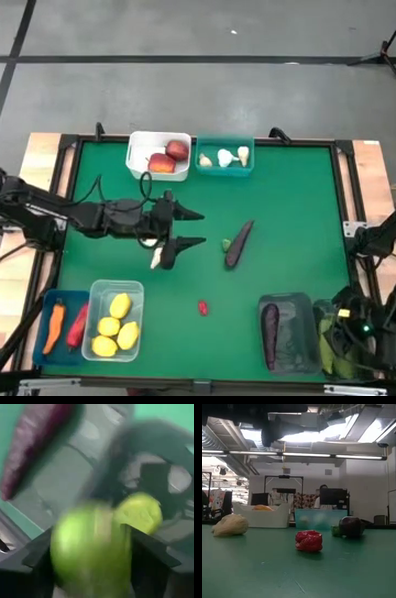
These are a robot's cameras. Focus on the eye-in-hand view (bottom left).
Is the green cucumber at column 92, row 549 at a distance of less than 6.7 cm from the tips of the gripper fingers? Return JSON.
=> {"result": true}
